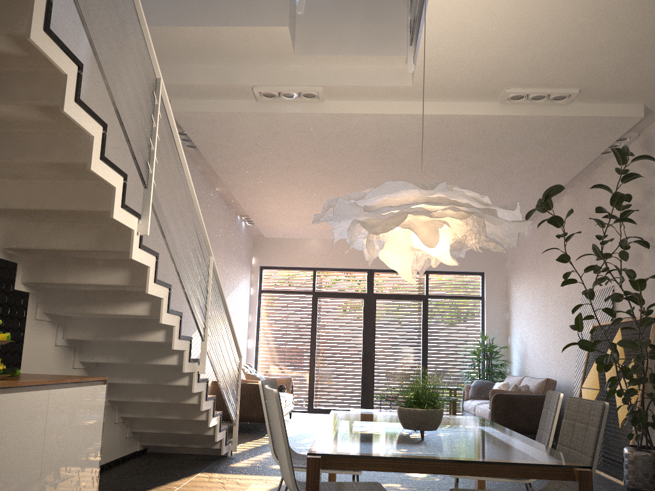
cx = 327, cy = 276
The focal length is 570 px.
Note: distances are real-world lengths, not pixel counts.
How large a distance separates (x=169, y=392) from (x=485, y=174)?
15.1ft

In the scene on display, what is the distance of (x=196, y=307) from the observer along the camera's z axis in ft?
14.6

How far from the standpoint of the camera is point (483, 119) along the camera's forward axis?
552cm

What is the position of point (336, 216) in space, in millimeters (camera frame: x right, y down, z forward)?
(44, -304, 2857)

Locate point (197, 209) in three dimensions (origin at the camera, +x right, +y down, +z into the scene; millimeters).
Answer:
(-1005, -522, 4395)

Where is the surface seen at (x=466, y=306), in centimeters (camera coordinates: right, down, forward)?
(280, 60, 1138)

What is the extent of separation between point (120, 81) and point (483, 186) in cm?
559

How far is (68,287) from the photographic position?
385cm

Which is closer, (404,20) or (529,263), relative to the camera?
(404,20)

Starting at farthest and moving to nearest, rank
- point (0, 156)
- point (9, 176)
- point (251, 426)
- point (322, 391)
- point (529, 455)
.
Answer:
1. point (322, 391)
2. point (251, 426)
3. point (9, 176)
4. point (0, 156)
5. point (529, 455)

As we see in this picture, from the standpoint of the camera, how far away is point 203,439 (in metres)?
5.78

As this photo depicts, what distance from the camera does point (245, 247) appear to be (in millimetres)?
10841

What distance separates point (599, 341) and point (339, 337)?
6.47 meters

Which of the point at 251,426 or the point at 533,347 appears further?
the point at 533,347

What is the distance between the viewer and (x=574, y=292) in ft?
25.4

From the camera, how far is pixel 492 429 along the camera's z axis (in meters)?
3.02

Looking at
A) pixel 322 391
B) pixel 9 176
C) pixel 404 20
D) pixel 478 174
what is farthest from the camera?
pixel 322 391

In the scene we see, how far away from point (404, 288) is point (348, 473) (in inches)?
339

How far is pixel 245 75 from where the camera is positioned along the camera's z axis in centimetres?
527

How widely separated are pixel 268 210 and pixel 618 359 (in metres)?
5.81

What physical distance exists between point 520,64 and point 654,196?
2.14m

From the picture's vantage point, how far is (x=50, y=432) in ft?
9.85

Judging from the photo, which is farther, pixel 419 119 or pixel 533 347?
pixel 533 347
